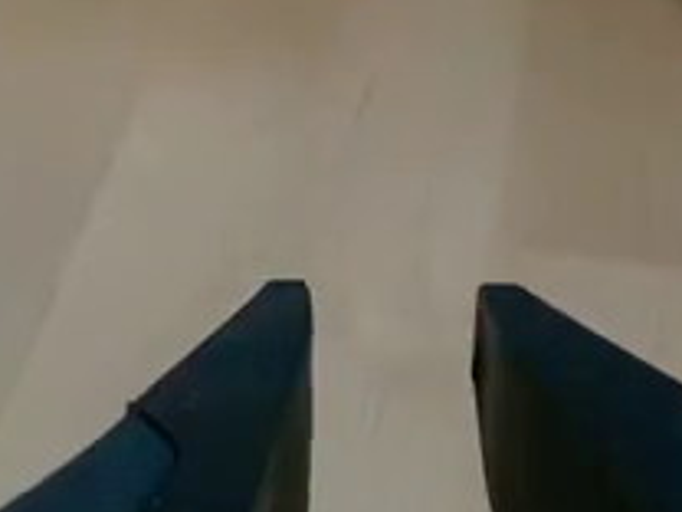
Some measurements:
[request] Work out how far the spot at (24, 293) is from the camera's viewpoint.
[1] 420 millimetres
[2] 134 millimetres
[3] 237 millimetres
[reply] [3]
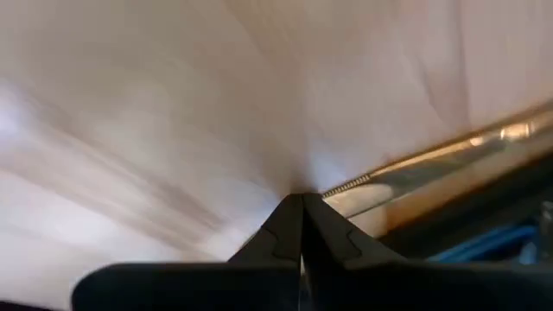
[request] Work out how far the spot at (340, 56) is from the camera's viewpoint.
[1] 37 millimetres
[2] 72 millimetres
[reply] [2]
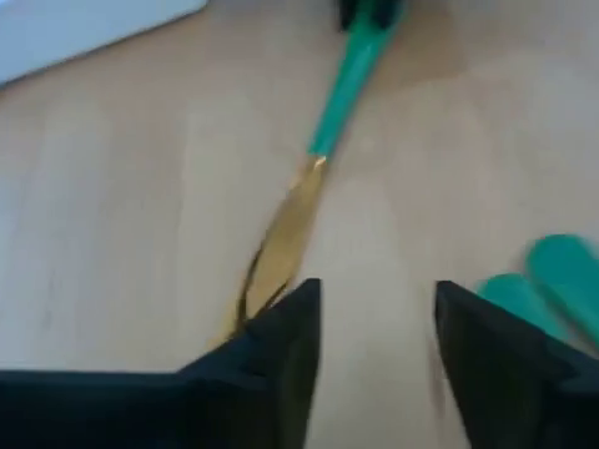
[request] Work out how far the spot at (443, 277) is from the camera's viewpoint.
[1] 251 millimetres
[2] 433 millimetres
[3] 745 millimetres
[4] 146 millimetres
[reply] [4]
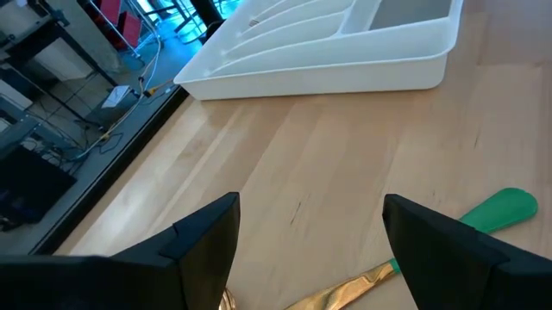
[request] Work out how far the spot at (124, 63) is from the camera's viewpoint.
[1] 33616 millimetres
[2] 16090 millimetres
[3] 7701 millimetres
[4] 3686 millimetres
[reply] [4]
